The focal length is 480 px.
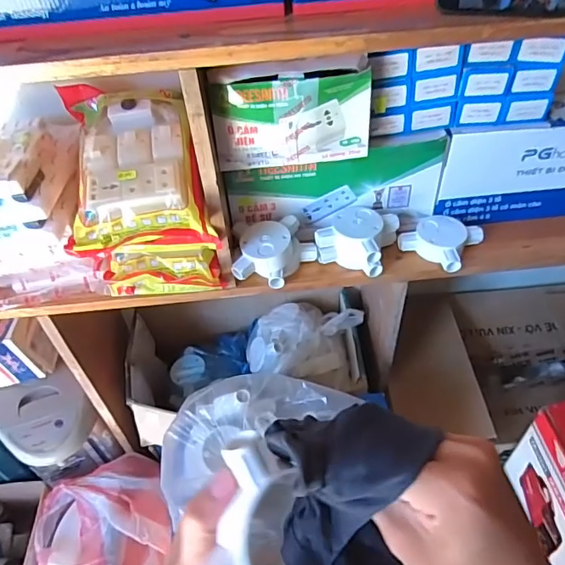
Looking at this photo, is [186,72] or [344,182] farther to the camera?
[344,182]

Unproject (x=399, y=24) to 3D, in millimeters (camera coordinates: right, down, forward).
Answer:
(111, -245, 456)

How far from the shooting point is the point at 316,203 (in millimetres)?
642

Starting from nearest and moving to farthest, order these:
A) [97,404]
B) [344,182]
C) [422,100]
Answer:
[422,100]
[344,182]
[97,404]

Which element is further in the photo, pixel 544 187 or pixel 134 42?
pixel 544 187

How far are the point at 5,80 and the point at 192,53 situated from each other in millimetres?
422

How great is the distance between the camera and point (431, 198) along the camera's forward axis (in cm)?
64.9

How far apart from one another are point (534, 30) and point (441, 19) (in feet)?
0.271

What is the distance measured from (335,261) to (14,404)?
594 mm

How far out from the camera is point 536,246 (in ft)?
2.109

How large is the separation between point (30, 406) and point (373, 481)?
0.751m

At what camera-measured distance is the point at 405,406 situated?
0.932 m

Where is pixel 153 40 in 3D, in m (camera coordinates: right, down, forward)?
(-0.117, -0.220, 0.436)

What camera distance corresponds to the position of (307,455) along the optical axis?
0.229 meters

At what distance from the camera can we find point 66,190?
1.912ft

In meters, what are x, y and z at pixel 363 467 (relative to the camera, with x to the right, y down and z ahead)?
(0.039, 0.090, 0.233)

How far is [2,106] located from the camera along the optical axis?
0.688 m

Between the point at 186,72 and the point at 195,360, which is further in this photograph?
the point at 195,360

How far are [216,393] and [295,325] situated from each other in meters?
0.264

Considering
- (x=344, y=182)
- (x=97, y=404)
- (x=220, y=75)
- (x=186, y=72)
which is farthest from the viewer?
(x=97, y=404)

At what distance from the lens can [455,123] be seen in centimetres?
58.3

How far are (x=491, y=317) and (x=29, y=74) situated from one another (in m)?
0.908

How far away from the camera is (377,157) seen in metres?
0.589
